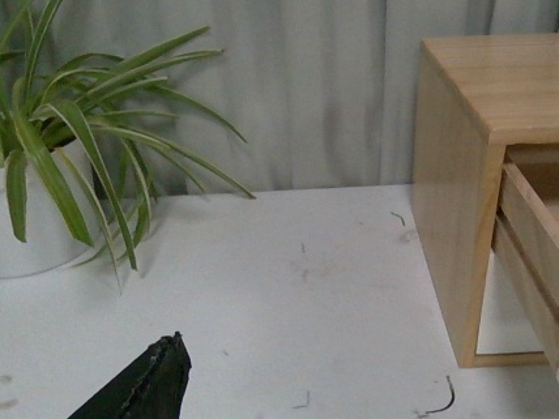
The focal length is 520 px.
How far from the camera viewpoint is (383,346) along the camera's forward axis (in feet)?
1.418

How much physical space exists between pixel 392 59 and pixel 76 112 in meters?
0.329

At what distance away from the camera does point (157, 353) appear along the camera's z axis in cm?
9.2

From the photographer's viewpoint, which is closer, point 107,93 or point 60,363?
point 60,363

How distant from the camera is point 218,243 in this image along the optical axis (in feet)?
1.938

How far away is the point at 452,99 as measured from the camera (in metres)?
0.390

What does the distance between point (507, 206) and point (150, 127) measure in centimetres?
44.2

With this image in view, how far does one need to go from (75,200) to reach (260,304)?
0.624ft

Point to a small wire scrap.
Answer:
[452, 397]

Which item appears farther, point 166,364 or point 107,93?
point 107,93

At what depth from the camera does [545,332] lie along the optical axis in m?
0.264

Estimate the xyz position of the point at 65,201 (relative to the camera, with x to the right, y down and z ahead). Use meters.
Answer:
(-0.184, -0.007, 0.473)

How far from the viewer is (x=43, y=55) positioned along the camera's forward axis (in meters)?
0.583

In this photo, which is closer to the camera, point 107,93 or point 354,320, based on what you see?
point 354,320

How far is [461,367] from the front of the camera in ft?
1.311

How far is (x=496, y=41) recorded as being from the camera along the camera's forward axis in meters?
0.488

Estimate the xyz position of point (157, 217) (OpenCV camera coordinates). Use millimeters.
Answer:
(-147, 10, 654)
